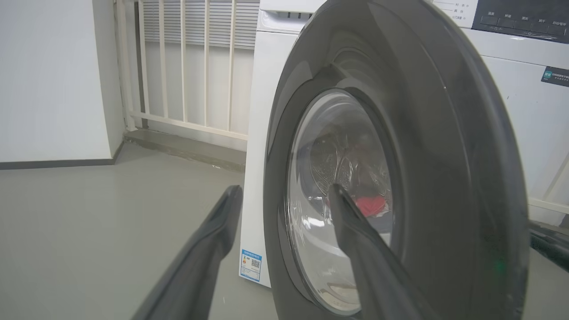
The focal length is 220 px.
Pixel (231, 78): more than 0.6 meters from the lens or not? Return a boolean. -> True
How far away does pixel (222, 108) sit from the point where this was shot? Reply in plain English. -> Pixel (222, 108) appears at a camera distance of 1.32 meters.
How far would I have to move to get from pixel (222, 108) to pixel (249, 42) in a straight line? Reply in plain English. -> Going straight from pixel (222, 108) to pixel (249, 42) covers 0.41 meters.
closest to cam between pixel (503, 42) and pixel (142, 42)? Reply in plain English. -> Of pixel (503, 42) and pixel (142, 42), the shallower in depth is pixel (503, 42).
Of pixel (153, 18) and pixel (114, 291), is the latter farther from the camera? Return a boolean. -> False
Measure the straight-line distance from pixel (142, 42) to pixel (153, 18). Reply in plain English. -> The estimated distance from pixel (153, 18) to pixel (142, 42) is 0.16 meters.
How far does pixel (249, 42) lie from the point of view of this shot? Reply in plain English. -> The depth of pixel (249, 42) is 1.14 meters.
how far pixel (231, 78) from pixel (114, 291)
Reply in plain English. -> In the real scene, pixel (231, 78) and pixel (114, 291) are separated by 1.05 meters, point to point.
